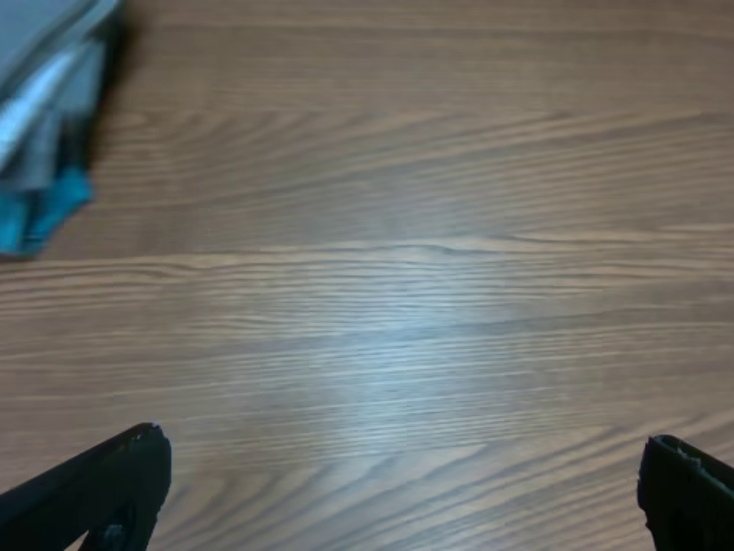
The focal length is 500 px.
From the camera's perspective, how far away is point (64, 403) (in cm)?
35.0

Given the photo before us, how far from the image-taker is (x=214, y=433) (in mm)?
352

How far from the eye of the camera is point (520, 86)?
1.505 feet

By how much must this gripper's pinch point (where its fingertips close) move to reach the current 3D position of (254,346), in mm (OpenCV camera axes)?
(-88, 18, 276)

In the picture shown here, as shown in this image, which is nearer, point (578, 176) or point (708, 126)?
point (578, 176)

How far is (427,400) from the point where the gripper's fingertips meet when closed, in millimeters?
284

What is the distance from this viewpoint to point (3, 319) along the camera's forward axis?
0.36 metres

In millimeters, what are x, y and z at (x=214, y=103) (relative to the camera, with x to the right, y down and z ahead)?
(-126, -143, 425)

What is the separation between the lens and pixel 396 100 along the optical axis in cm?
44.2

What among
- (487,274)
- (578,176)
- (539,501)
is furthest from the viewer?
(578,176)

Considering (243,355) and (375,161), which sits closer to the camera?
(243,355)

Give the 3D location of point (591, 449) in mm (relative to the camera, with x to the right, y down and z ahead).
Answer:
(173, 134, 369)

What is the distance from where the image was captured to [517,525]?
13.76 inches

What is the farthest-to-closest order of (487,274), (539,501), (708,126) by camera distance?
(708,126) > (487,274) > (539,501)

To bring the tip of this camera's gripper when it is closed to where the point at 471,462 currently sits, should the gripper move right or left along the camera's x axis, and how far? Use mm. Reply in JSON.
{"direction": "right", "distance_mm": 70}

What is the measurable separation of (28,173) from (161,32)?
18.8cm

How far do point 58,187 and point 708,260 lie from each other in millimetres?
532

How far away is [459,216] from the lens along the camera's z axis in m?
0.41

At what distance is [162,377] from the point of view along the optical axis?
0.36 m

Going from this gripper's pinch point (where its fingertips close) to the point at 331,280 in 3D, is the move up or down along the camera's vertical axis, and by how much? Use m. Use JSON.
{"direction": "up", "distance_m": 0.030}

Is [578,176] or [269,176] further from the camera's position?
[578,176]

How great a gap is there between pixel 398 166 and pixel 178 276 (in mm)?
196

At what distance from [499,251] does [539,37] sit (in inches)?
9.24

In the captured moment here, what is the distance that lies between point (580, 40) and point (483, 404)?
0.37 metres

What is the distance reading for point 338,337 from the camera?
377mm

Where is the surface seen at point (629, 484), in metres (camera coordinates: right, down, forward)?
(0.202, 0.161, 0.364)

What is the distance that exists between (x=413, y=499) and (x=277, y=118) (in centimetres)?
32.0
